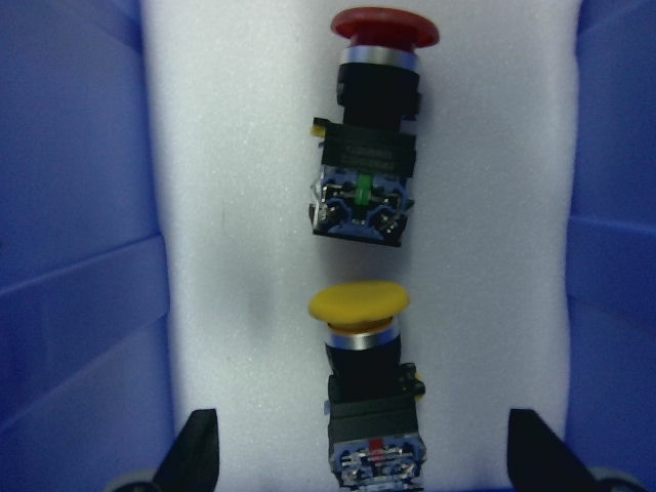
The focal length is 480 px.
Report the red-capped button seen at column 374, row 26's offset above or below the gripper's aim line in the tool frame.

up: 13.0 centimeters

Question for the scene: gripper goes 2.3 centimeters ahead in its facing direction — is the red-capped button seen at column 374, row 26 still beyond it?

no

